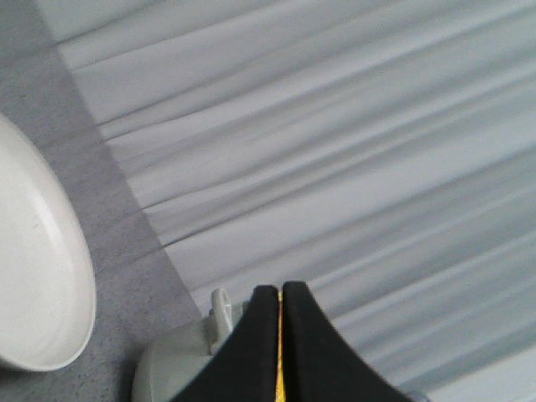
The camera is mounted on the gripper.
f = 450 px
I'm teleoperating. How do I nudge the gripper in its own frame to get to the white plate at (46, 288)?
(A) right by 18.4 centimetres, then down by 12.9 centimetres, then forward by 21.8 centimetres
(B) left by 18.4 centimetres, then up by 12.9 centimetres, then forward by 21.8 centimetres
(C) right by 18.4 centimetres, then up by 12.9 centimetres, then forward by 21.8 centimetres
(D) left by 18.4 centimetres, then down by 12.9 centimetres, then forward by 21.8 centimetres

(D)

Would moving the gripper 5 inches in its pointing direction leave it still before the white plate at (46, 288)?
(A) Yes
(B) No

(A)

